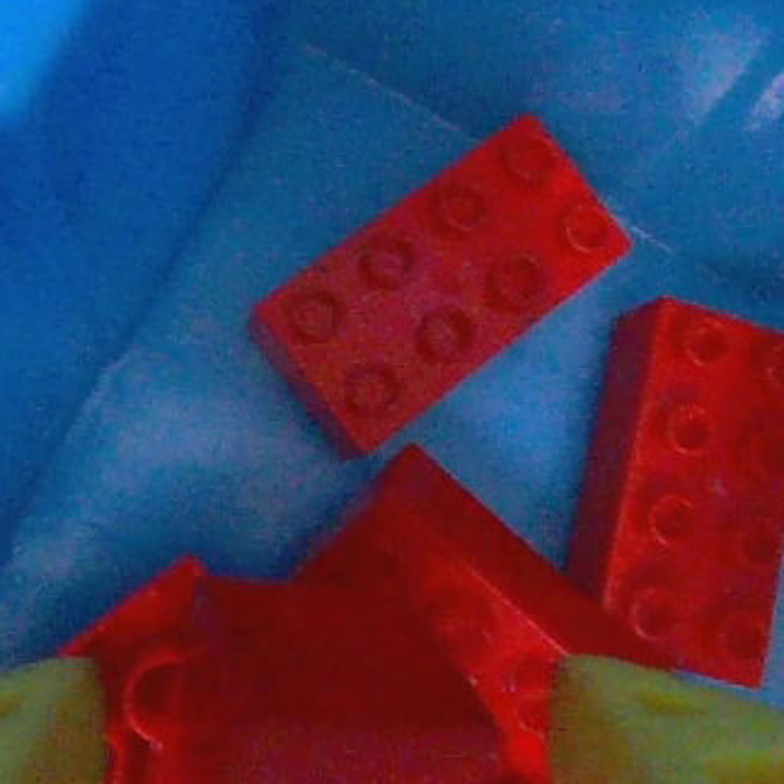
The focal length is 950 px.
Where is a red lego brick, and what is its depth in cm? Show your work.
Pixel: (373, 330)
Opposite edges: (296, 390), (580, 176)
Apparent size = √((580 - 296)² + (390 - 176)²) = 356 px
Physical size ≈ 6.4 cm
Distance = focal length · physical size / apparent size = 950 · 6.4 / 356 = 17.1 cm
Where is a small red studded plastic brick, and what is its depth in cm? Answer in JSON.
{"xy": [131, 644], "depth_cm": 14.6}
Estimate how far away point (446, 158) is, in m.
0.189
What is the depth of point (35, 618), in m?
0.164
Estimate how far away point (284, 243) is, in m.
0.182
